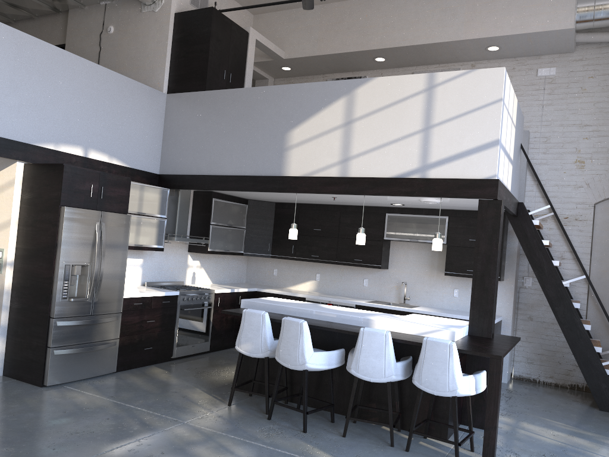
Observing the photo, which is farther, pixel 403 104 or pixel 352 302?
pixel 352 302

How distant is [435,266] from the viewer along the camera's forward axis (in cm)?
765

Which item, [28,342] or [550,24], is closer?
[28,342]

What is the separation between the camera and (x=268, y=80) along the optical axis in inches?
372

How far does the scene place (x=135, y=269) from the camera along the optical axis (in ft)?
22.7

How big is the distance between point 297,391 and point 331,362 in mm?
851

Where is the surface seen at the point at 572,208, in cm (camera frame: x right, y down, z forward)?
(367, -38, 722)

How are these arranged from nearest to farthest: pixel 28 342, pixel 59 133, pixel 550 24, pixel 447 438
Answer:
pixel 447 438 → pixel 28 342 → pixel 59 133 → pixel 550 24

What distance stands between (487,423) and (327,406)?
138 centimetres

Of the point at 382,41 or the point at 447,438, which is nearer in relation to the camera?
the point at 447,438

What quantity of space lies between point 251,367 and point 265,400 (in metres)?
0.72

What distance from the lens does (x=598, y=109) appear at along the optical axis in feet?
23.4

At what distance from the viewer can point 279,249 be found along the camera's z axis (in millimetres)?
8504

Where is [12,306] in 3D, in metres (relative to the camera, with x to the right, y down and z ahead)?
(-2.98, 0.71, 5.39)

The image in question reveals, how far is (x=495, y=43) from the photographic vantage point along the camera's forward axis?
7.27 m

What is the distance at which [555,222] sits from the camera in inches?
288

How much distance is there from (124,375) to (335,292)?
11.9 feet

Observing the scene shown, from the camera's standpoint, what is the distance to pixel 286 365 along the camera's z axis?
4.65 metres

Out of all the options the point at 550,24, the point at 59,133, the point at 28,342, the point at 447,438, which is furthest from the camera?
the point at 550,24

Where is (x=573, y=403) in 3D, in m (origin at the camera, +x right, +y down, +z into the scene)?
(3.24, 2.00, 6.34)

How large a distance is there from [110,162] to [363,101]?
123 inches

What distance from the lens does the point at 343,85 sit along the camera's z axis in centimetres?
594

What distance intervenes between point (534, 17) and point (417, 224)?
3059 millimetres
